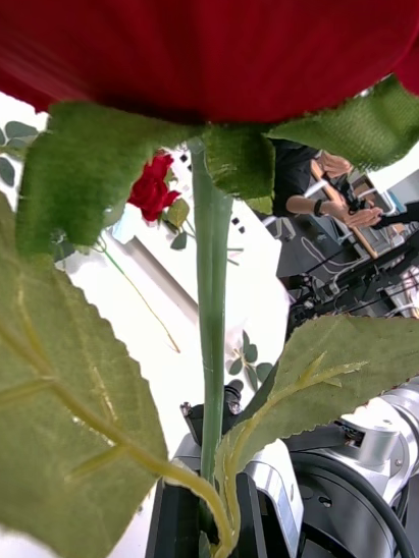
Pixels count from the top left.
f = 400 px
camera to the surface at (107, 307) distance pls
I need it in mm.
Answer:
563 millimeters
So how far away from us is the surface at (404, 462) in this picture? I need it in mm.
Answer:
313 millimeters
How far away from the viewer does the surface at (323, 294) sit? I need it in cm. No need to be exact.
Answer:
108 centimeters
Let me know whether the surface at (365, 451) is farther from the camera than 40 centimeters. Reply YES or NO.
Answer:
NO
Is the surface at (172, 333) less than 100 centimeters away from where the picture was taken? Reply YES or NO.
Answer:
YES
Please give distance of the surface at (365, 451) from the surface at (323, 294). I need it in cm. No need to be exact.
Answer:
86 centimeters
